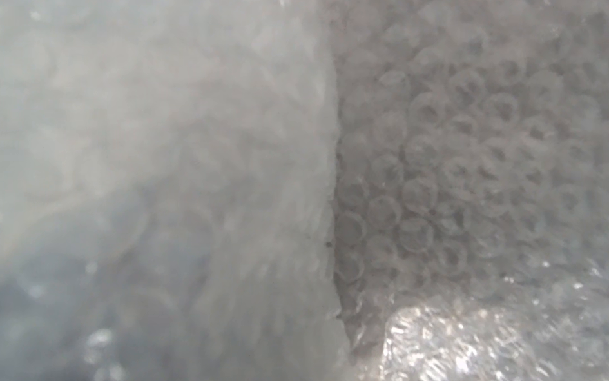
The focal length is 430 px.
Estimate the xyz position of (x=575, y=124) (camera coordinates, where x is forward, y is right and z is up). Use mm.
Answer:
(118, 74, 17)

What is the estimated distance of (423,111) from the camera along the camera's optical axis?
124 mm

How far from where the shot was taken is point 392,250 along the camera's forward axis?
0.437ft

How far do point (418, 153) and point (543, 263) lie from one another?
0.151 ft

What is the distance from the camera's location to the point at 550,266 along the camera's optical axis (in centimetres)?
12.6

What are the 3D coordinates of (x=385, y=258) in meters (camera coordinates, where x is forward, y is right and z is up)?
(0.134, 0.024, -0.019)

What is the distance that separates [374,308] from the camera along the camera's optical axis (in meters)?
0.137

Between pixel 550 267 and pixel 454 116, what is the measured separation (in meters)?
0.049

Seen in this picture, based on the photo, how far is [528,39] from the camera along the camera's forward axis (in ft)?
0.379

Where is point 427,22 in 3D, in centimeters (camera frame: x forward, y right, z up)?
(11.9, 3.4, 4.4)

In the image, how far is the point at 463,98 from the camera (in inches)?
4.77

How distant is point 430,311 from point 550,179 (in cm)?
4.9

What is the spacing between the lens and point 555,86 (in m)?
0.117

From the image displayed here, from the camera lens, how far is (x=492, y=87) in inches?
4.70

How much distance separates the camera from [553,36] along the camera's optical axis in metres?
0.114
